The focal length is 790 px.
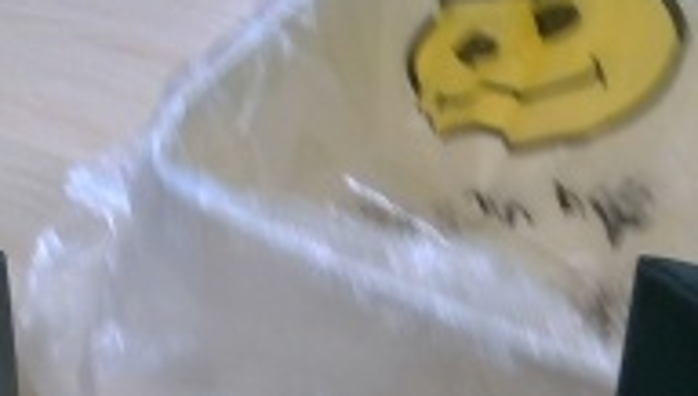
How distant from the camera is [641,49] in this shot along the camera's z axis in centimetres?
27.6

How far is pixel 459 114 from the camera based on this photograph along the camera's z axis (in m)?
0.318

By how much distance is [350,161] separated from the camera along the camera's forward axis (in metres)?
0.335

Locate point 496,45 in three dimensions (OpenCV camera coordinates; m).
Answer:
(0.051, -0.054, 0.296)

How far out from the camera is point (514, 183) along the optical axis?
0.327 metres

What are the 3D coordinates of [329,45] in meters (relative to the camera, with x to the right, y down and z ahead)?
(-0.009, -0.057, 0.302)

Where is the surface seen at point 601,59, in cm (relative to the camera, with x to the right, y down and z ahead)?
(8.4, -4.6, 28.3)

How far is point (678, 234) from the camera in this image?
297mm

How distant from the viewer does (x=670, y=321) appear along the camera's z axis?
94 mm

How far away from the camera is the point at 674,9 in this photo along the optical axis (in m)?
0.266

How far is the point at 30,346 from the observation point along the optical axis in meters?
0.344

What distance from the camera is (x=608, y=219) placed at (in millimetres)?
313
